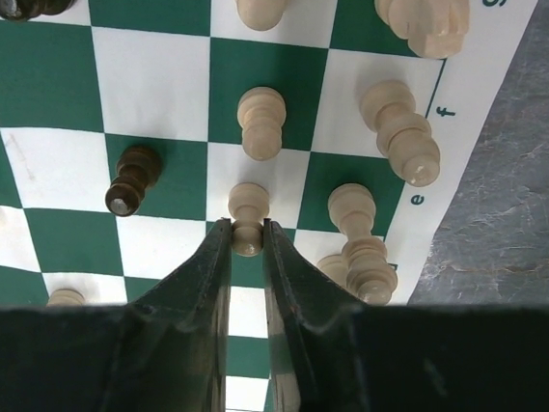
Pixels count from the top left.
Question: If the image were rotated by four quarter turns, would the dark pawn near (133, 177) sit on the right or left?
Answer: Left.

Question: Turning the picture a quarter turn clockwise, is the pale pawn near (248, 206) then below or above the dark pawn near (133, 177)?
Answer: Below.

